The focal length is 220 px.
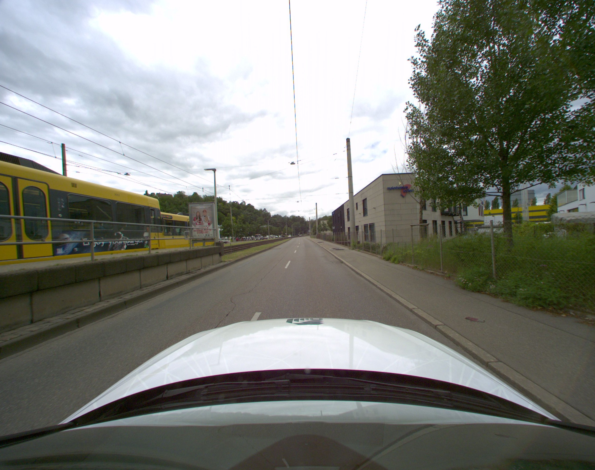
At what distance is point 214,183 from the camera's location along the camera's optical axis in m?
12.0

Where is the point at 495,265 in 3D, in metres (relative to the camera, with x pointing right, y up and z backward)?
(4.75, -0.76, -5.46)

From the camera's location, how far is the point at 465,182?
20.7 ft

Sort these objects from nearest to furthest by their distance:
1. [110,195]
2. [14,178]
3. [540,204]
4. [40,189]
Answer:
[14,178] < [40,189] < [110,195] < [540,204]

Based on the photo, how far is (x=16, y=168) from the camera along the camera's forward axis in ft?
18.3

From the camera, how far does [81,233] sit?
710 centimetres

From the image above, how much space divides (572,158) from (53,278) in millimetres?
11659

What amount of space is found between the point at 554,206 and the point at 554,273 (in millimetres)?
71197

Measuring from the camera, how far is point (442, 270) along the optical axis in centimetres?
726

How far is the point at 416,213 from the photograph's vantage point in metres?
23.2

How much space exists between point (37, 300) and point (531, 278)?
9.08 metres

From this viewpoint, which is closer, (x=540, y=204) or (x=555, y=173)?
(x=555, y=173)

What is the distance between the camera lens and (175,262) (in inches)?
308

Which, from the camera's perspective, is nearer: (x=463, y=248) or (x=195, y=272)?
(x=463, y=248)

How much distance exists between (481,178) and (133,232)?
12.5 metres

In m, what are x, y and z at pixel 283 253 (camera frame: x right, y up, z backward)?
(-1.52, -1.64, -18.91)

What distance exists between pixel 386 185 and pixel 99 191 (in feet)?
73.9

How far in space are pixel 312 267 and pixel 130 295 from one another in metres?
7.14

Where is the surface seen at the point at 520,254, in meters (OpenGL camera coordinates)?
(5.80, -0.54, -5.89)

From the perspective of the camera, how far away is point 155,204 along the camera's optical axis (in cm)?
1084

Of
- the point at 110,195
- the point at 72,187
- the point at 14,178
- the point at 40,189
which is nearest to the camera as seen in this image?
the point at 14,178

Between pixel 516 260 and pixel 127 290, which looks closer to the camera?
pixel 516 260

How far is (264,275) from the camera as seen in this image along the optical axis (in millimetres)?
8458
